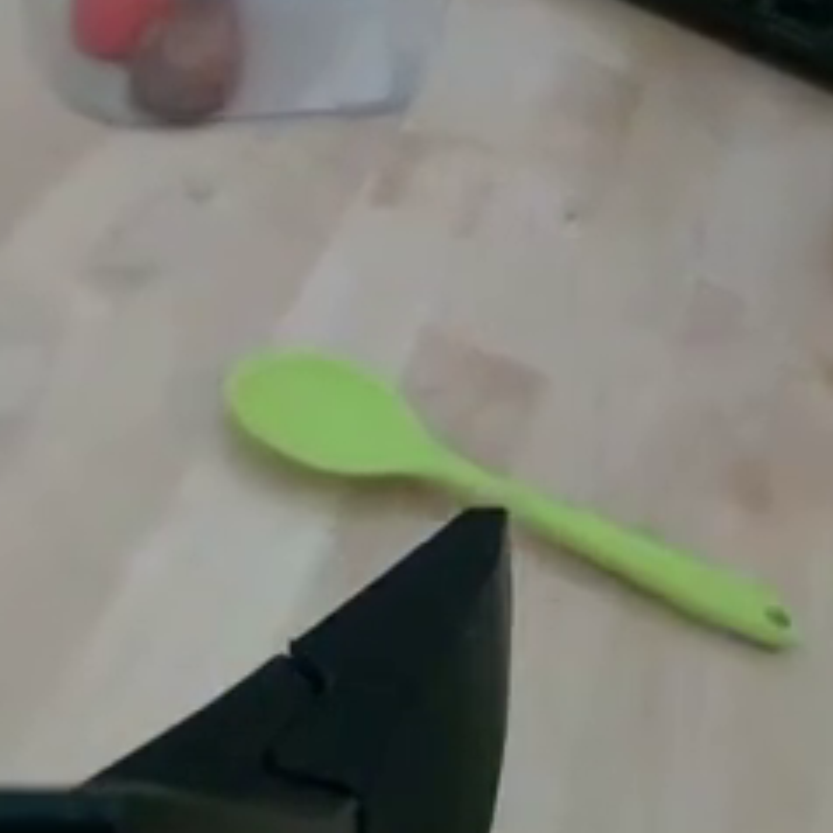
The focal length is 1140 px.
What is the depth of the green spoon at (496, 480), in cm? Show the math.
True size ≈ 19.0 cm
Edge pixels: (229, 376), (757, 583)
Size in the image = √((757 − 229)² + (583 − 376)²) = 567 px
Depth = focal length × true size / size in the image = 1140 × 19.0 / 567 = 38.2 cm
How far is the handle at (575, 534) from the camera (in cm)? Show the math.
True size ≈ 12.8 cm
Edge pixels: (438, 476), (792, 628)
Size in the image = √((792 − 438)² + (628 − 476)²) = 385 px
Depth = focal length × true size / size in the image = 1140 × 12.8 / 385 = 37.9 cm
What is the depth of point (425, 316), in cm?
42.1
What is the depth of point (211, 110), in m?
0.444
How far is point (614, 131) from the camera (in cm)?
53.9
